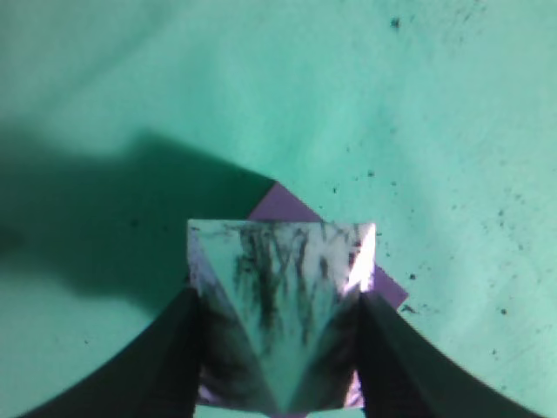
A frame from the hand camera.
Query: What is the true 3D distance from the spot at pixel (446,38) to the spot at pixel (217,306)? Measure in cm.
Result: 17.1cm
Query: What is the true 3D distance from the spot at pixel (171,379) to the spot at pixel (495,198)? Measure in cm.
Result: 18.0cm
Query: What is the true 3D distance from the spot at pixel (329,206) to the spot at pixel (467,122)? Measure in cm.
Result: 7.8cm
